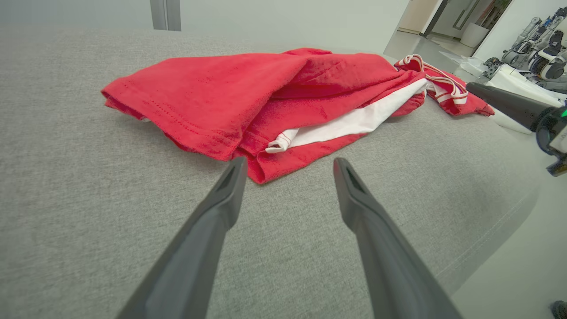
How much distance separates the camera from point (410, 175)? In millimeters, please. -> 233
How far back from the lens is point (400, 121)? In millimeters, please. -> 303
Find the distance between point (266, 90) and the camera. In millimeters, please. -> 174
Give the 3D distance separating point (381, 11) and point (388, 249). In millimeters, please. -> 1147
